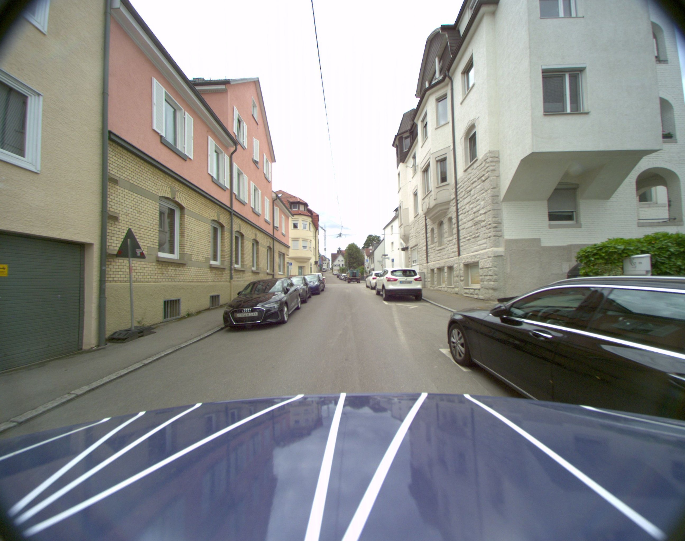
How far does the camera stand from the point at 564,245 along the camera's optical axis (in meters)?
9.10

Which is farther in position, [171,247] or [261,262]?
[261,262]

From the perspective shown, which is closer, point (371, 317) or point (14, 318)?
point (14, 318)

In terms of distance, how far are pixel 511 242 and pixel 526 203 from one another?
5.39ft

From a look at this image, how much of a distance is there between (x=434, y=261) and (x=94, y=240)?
50.1 ft

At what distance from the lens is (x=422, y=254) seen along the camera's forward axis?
17.7 metres

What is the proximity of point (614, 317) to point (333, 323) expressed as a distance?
6257 millimetres

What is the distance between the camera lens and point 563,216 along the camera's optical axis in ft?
30.7

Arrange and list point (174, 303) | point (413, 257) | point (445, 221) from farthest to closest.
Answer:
point (413, 257)
point (445, 221)
point (174, 303)

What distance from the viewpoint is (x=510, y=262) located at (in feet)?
29.6

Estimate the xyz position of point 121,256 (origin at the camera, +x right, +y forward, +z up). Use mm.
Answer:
(-5384, 5825, 410)

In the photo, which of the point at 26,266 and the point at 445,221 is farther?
the point at 445,221

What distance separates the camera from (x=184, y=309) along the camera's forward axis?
8516 millimetres

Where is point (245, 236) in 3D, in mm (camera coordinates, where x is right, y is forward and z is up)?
(-5665, 13912, 2119)

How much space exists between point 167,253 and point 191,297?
1.77 metres

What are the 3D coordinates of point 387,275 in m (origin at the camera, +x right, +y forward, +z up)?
(2.05, 11.38, -0.13)

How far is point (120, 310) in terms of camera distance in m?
6.08

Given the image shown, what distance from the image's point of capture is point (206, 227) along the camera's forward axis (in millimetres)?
10000

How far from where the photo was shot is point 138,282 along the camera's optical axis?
671 cm

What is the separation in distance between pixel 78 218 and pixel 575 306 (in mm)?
8439

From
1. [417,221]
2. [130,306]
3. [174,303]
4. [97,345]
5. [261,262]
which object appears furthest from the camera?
[417,221]

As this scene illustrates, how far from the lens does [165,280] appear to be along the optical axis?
7.74 meters

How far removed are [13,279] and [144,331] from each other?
2939 mm
